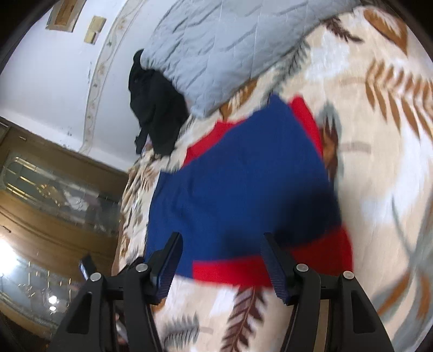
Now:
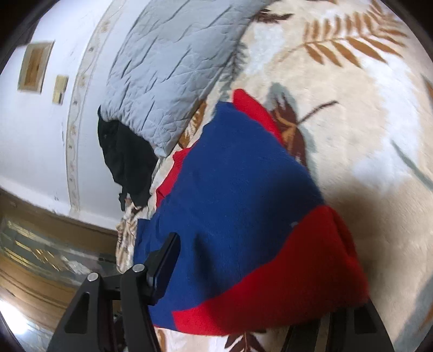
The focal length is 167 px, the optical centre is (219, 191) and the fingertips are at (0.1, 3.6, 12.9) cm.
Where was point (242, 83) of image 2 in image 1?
[299, 85]
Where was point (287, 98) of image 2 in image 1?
[336, 123]
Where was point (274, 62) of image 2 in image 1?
[335, 83]
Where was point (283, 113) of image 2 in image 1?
[328, 135]
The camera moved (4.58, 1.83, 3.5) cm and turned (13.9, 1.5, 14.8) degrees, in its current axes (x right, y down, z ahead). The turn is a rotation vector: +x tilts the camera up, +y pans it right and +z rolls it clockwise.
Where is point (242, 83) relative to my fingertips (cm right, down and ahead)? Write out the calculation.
Match in image 1: (299, 85)
Lens distortion: too large to triangulate
Estimated depth ~ 20.8 cm
Right of the camera ~ 3.4 cm
Down from the camera ~ -15.9 cm
Offset = (right, down, depth) - fingertips = (3.4, -15.9, 20.8) - (0.1, 3.6, 12.9) = (3.3, -19.5, 7.9) cm
Between the fingers? no
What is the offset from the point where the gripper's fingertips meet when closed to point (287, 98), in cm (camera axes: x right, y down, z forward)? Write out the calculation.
Match in image 1: (336, 123)
Lens distortion: too large to triangulate
Estimated depth ~ 13.3 cm
Right of the camera ~ 6.5 cm
Down from the camera ~ -9.0 cm
Offset = (right, down, depth) - fingertips = (6.5, -9.0, 13.3) - (0.1, 3.6, 12.9) = (6.4, -12.6, 0.4) cm
Between the fingers? no
